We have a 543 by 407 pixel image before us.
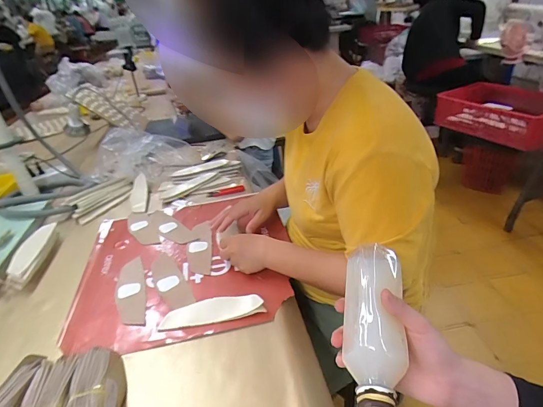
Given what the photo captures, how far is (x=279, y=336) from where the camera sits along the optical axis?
1.705 feet

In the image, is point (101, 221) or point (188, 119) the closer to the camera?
point (101, 221)

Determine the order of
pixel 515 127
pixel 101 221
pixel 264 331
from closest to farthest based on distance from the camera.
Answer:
pixel 264 331, pixel 101 221, pixel 515 127

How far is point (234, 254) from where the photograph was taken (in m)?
0.620

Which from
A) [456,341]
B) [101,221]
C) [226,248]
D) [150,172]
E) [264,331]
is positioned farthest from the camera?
[456,341]

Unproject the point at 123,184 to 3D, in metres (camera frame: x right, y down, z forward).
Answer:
(-0.406, -0.053, 0.953)

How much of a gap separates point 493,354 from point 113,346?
1264mm

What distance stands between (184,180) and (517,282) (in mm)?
1401

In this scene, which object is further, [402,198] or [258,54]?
[258,54]

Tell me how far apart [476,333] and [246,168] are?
1054 mm

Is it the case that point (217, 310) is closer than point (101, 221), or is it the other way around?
point (217, 310)

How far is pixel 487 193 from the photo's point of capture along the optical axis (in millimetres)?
2039

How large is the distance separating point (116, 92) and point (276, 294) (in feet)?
5.400

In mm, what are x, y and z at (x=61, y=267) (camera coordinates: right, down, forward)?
(-430, 131, 712)

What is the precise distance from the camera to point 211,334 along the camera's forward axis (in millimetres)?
537

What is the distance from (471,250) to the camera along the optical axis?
1646 mm

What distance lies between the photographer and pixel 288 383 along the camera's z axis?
18.20 inches

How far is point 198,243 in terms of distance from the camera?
0.728 metres

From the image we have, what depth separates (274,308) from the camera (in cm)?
57.2

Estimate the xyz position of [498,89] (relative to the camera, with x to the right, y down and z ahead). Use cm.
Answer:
(140.9, -70.8, 216.2)

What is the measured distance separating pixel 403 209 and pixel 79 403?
48.0cm

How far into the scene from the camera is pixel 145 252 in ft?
2.337

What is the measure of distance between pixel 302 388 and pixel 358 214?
24.7 centimetres
